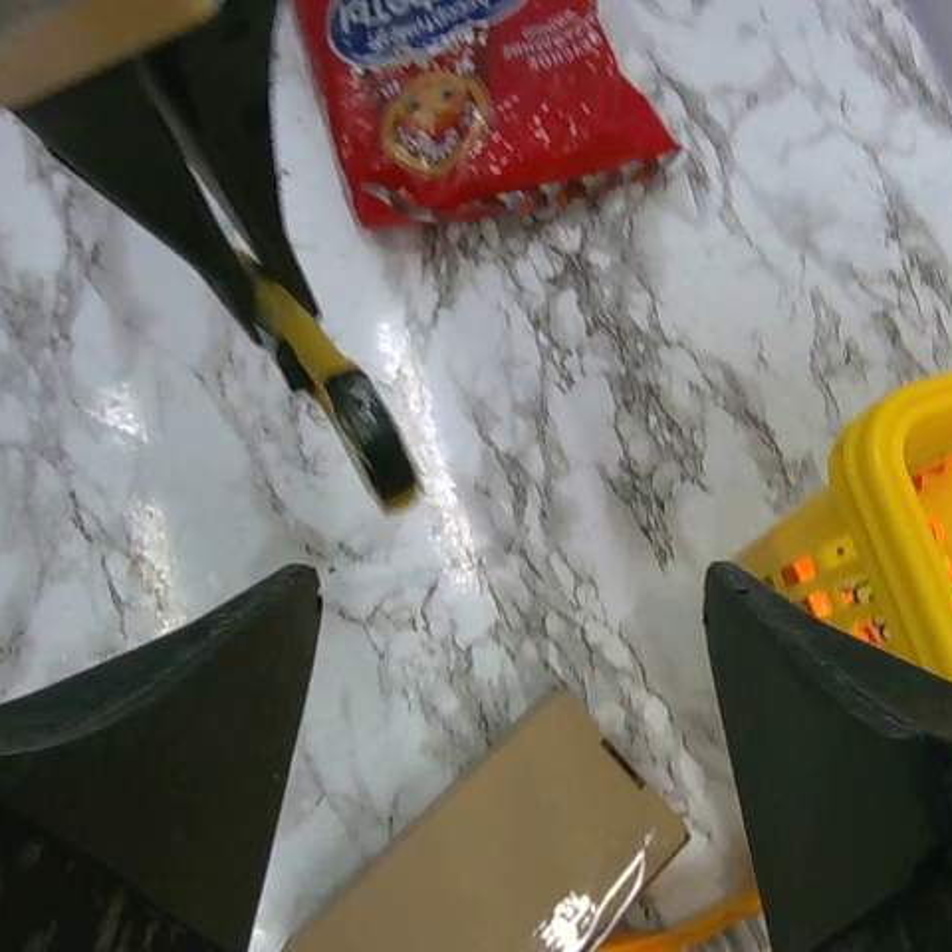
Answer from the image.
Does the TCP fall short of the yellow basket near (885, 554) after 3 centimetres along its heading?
yes
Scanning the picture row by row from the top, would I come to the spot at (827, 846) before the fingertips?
no
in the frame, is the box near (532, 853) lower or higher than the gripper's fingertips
lower
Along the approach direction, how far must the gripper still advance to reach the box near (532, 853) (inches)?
approx. 0.8 inches
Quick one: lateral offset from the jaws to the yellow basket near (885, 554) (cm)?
10.9 centimetres right
